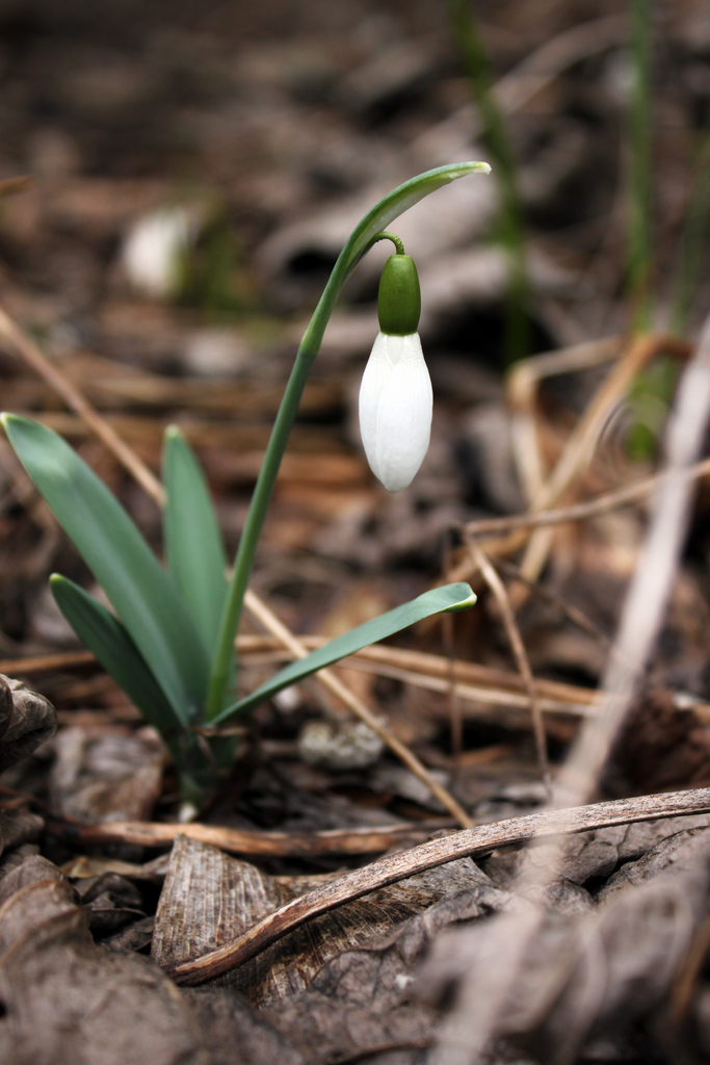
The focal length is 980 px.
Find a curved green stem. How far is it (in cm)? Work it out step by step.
Pixel: (294, 397)
Opposite edges: (205, 717), (417, 176)
Size in pixels = sqrt((417 - 205)^2 + (717 - 176)^2) = 581 px
True size: about 10.3 cm
Depth = focal length * true size / size in pixels = 980 * 10.3 / 581 = 17.4 cm
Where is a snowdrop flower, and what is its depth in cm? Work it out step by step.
Pixel: (396, 382)
Opposite edges: (394, 490), (400, 245)
Size in pixels = sqrt((400 - 394)^2 + (490 - 245)^2) = 245 px
True size: about 4.2 cm
Depth = focal length * true size / size in pixels = 980 * 4.2 / 245 = 16.8 cm
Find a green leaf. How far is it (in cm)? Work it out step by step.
Pixel: (358, 641)
Opposite edges: (211, 722), (469, 586)
Size in pixels = sqrt((469 - 211)^2 + (722 - 586)^2) = 292 px
True size: about 5.2 cm
Depth = focal length * true size / size in pixels = 980 * 5.2 / 292 = 17.5 cm
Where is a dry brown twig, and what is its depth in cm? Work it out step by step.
Pixel: (245, 838)
Opposite edges: (47, 829), (452, 829)
Size in pixels = 452 - 47 = 405 px
True size: about 7.9 cm
Depth = focal length * true size / size in pixels = 980 * 7.9 / 405 = 19.1 cm
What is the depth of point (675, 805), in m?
0.163
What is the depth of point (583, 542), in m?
0.298
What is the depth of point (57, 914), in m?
0.151
